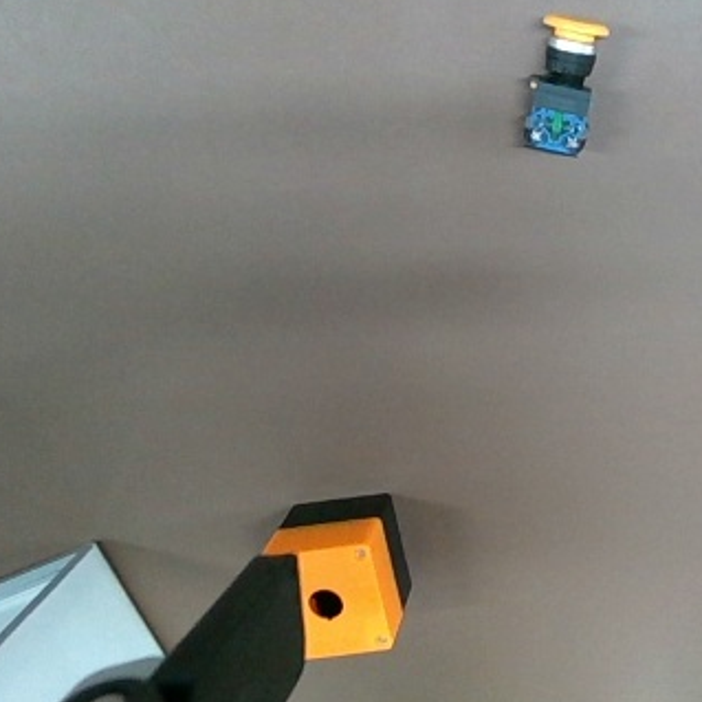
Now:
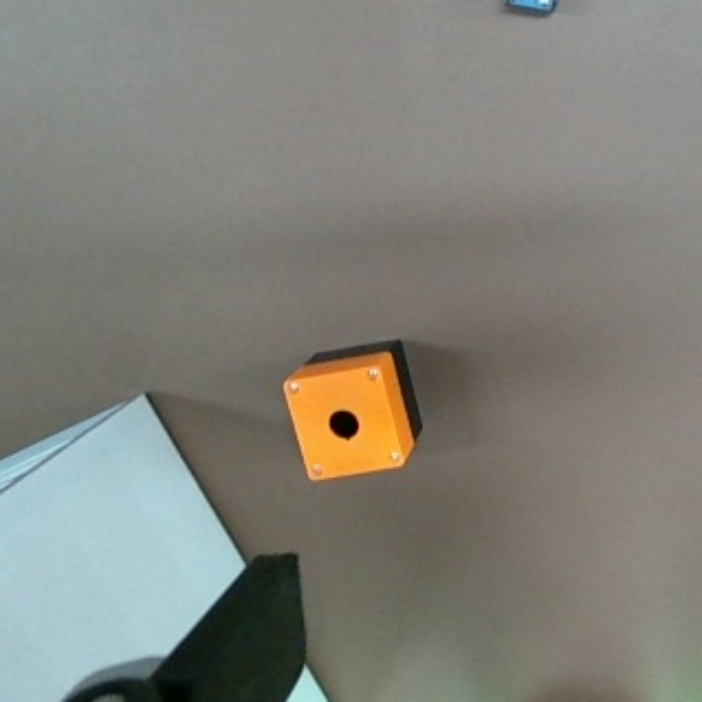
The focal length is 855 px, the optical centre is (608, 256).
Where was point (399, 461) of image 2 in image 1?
[386, 643]
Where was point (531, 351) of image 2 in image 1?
[536, 509]
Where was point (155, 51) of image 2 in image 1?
[115, 170]
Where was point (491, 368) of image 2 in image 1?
[491, 526]
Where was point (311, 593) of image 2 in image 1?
out of view
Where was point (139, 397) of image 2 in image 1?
[90, 548]
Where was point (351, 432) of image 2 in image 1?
[334, 612]
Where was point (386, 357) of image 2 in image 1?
[374, 525]
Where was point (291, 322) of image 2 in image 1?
[267, 471]
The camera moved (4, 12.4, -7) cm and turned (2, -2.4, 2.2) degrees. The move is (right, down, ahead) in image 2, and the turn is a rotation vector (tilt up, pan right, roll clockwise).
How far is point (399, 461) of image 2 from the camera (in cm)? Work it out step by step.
In image 1: (386, 643)
Lens distortion: small
Without the rotation = (386, 643) rotated by (-2, 2.4, -2.2) degrees = (436, 683)
Disparity in y = 683 − 461 = 222 px
Pixels from centre = 683 − 256 = 427 px
Depth = (focal length × move down − pixels from centre × move ahead) / disparity = (855 × 12.4 − 427 × (-7)) / 222 = (10602 − (-2989)) / 222 = 13591 / 222 = 61.2 cm
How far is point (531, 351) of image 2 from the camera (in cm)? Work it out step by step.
In image 1: (536, 509)
Lens distortion: small
Without the rotation = (536, 509) rotated by (-2, 2.4, -2.2) degrees = (582, 543)
Disparity in y = 543 − 351 = 192 px
Pixels from centre = 543 − 256 = 287 px
Depth = (focal length × move down − pixels from centre × move ahead) / disparity = (855 × 12.4 − 287 × (-7)) / 192 = (10602 − (-2009)) / 192 = 12611 / 192 = 65.7 cm
